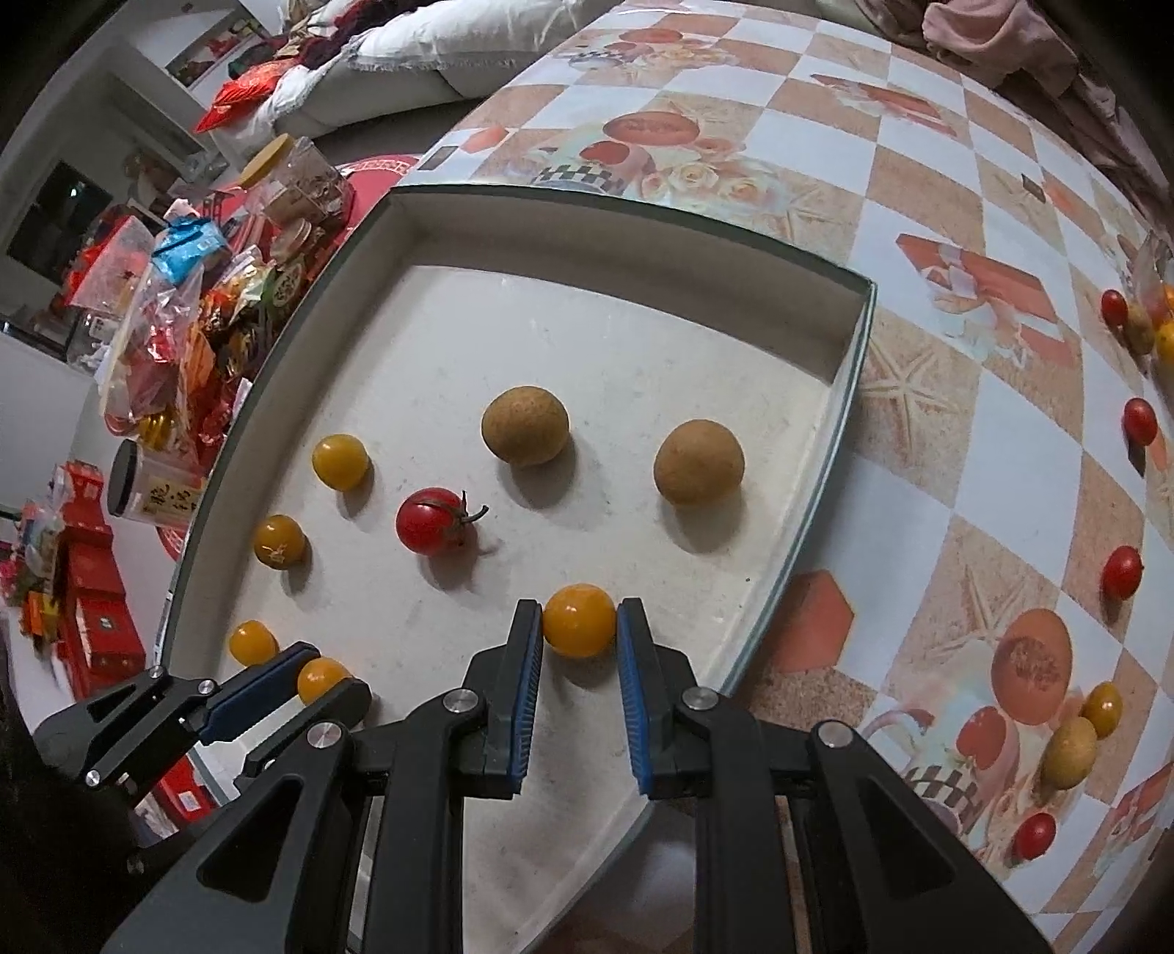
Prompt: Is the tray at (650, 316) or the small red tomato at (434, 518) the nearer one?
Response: It's the small red tomato.

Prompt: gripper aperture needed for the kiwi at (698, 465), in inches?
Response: Just about 1.0 inches.

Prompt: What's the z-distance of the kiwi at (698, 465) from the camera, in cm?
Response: The camera is 11.4 centimeters from the kiwi at (698, 465).

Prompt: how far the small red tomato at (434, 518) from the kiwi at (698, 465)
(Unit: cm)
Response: The distance is about 7.7 centimeters.

